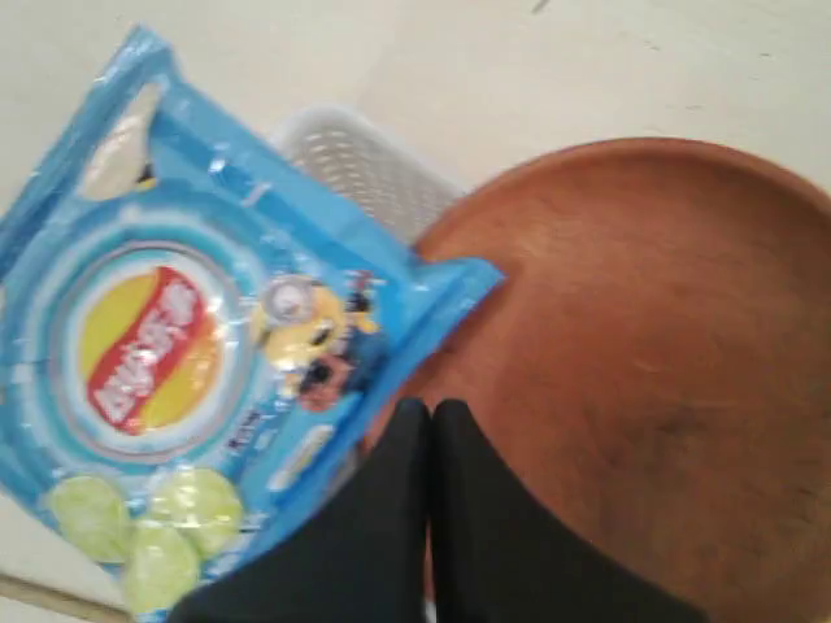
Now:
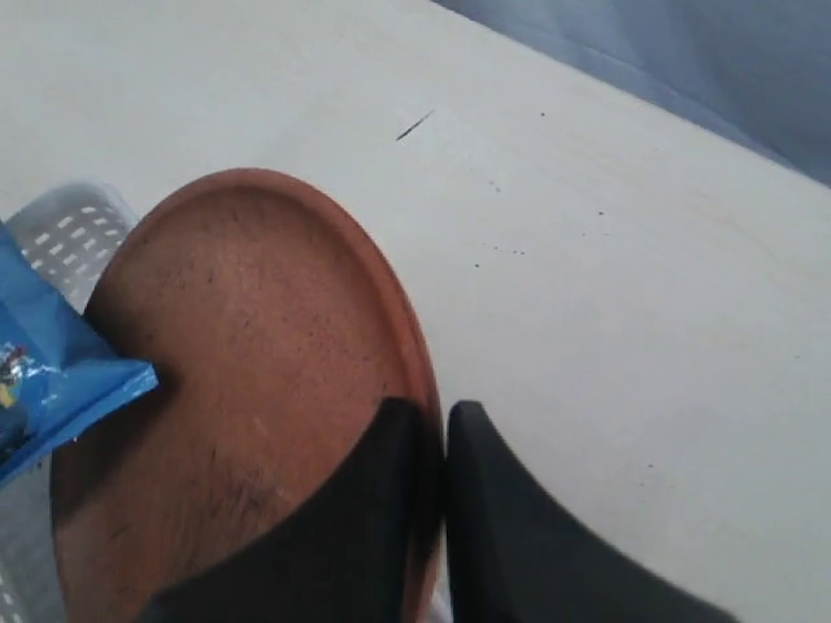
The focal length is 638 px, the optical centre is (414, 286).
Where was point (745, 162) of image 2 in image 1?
out of view
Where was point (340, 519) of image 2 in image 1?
on the gripper
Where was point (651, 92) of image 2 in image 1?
out of view
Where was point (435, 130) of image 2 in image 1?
out of view
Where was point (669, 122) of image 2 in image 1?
out of view
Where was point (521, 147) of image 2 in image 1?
out of view
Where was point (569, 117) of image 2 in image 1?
out of view
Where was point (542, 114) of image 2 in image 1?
out of view
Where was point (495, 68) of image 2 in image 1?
out of view
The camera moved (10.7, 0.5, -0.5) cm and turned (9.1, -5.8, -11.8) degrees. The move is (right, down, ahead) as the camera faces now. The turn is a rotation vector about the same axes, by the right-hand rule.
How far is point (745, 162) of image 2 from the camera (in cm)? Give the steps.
In image 1: out of view, so can't triangulate
Depth by eye ≈ 28.0 cm
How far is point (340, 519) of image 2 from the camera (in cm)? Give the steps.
In image 1: it moves with the camera, so can't triangulate
Depth by eye ≈ 7.5 cm
